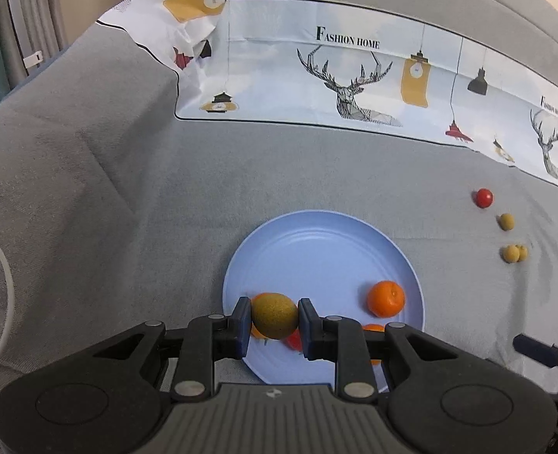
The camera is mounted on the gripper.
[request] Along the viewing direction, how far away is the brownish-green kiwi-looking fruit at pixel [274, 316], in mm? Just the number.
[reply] 129
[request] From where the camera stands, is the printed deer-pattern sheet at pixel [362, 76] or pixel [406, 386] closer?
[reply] pixel [406, 386]
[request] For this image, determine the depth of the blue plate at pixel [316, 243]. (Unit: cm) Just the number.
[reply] 30.1
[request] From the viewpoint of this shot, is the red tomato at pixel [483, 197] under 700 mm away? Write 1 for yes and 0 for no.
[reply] 1
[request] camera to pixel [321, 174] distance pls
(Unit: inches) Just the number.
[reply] 14.8
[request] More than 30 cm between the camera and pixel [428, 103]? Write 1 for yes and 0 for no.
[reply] 1
